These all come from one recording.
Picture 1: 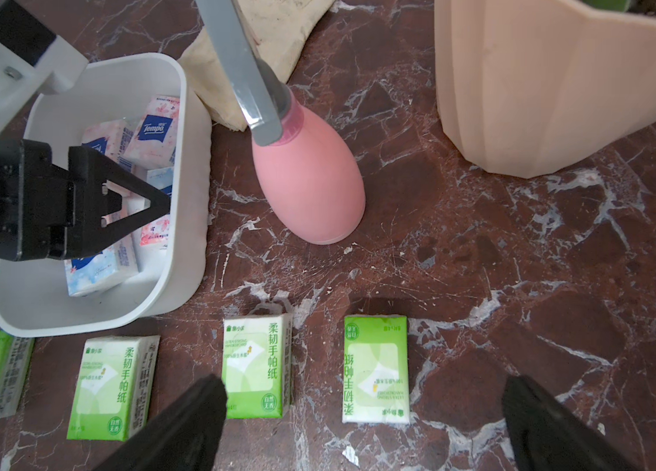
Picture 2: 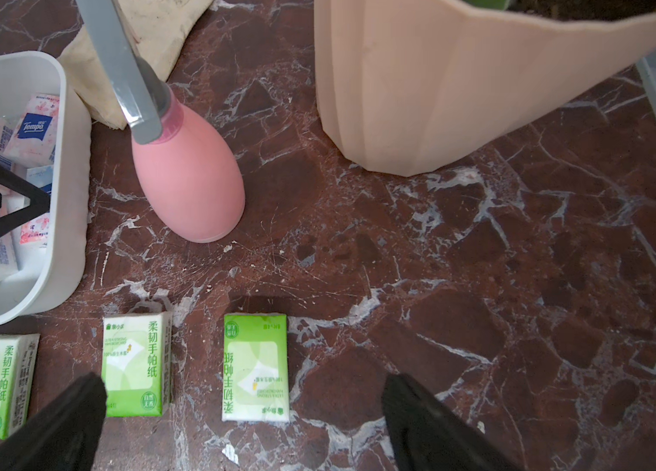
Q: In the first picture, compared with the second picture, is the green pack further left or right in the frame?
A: right
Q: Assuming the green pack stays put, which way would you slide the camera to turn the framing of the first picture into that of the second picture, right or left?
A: right
